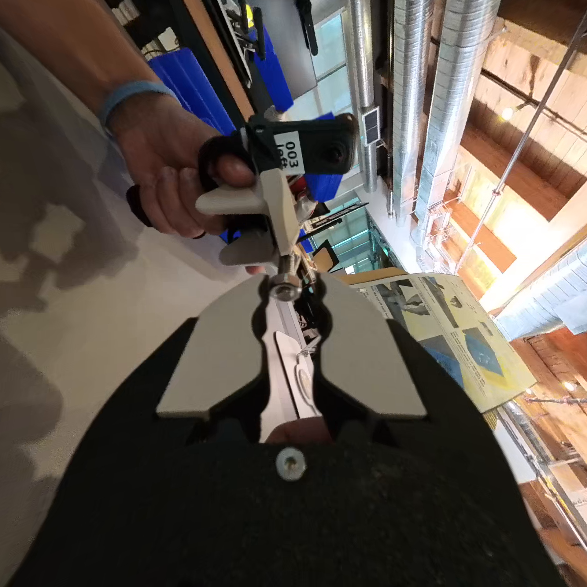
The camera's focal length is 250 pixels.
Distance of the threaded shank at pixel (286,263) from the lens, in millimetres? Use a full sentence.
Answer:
Seen from the camera, the threaded shank at pixel (286,263) lies at a depth of 144 mm.
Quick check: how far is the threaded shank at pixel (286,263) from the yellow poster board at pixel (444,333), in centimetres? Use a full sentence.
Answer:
The distance separating the threaded shank at pixel (286,263) and the yellow poster board at pixel (444,333) is roughly 46.5 cm.
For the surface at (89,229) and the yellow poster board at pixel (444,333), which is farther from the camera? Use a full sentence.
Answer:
Given the surface at (89,229) and the yellow poster board at pixel (444,333), the farther one from the lens is the yellow poster board at pixel (444,333).
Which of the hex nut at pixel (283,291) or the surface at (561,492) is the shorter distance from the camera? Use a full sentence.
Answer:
Looking at the hex nut at pixel (283,291) and the surface at (561,492), what sits nearer the lens is the hex nut at pixel (283,291).
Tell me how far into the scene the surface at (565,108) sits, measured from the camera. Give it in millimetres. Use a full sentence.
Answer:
In this image, the depth of the surface at (565,108) is roughly 2316 mm.
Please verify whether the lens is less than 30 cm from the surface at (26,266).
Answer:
yes
